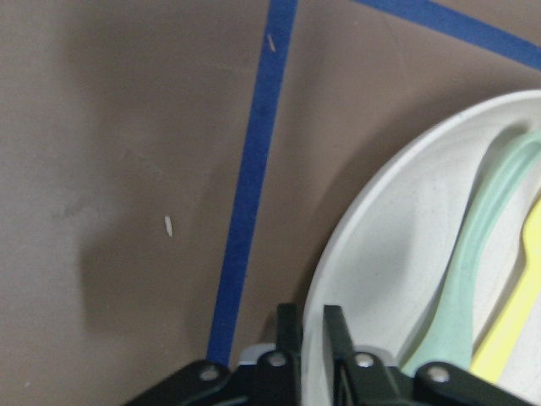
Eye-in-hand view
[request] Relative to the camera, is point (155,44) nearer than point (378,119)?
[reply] yep
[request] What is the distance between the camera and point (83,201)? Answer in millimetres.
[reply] 135 mm
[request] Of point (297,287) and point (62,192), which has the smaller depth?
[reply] point (62,192)
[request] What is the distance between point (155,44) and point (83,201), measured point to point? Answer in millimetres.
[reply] 58 mm
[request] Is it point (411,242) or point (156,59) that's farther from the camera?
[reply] point (411,242)
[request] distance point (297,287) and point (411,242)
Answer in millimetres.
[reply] 55 mm
